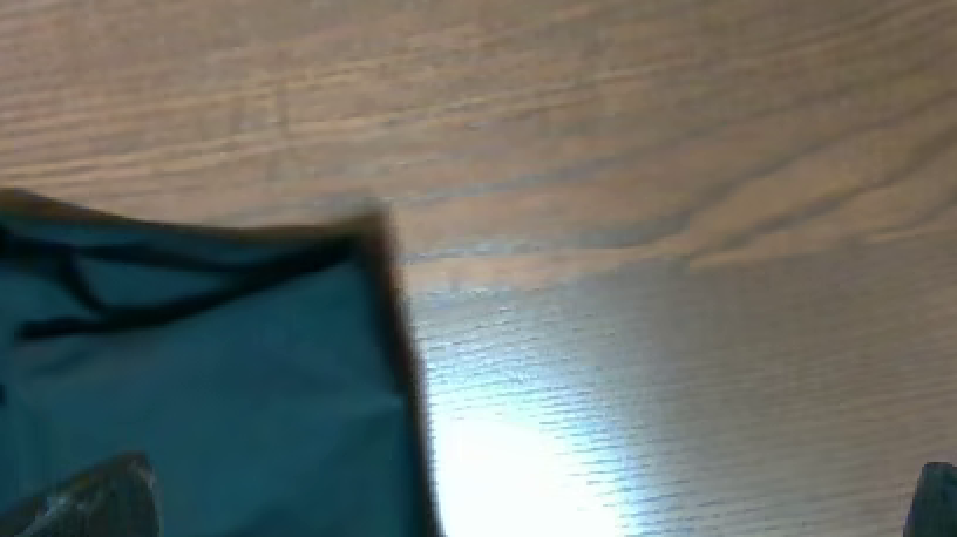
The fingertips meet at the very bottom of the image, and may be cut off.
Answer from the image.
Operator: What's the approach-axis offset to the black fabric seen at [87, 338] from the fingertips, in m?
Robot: 0.23
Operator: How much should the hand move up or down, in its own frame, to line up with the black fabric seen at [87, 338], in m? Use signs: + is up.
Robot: -0.12
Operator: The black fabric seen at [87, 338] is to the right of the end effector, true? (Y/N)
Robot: N
